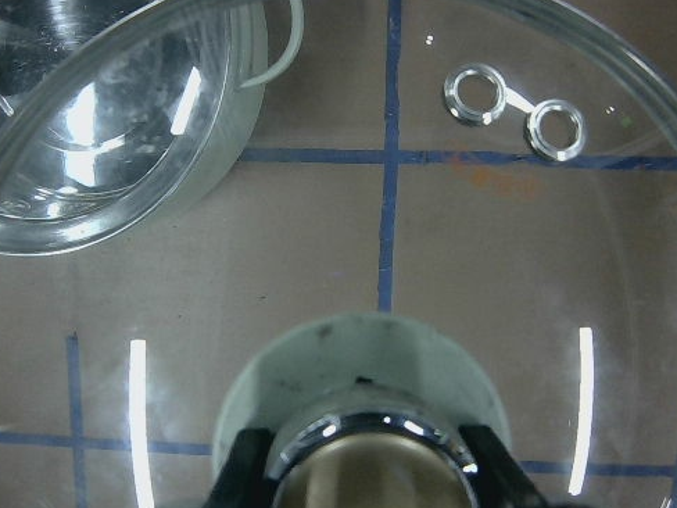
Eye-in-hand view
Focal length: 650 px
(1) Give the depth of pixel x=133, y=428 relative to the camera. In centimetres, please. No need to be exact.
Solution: 52
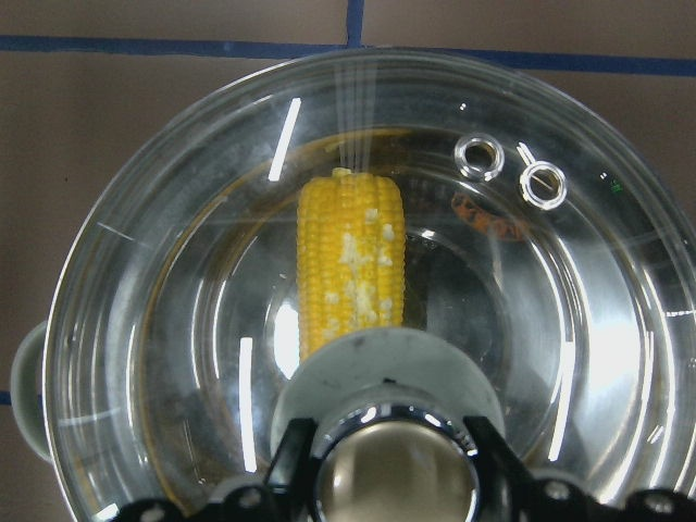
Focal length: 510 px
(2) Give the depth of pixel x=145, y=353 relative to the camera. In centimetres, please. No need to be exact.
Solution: 21
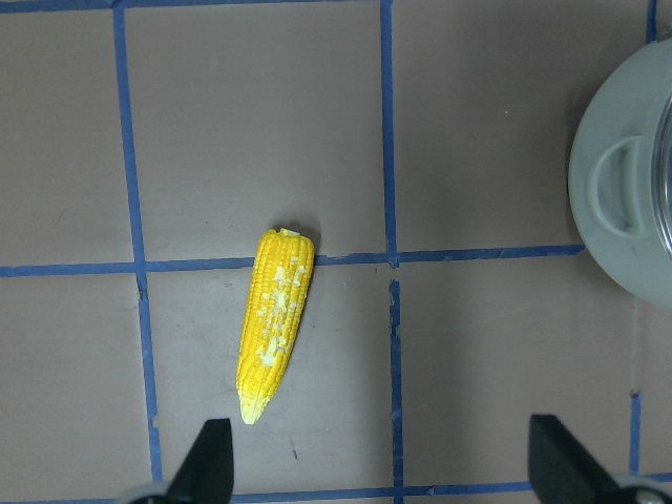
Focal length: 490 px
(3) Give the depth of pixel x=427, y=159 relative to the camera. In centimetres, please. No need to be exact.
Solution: 45
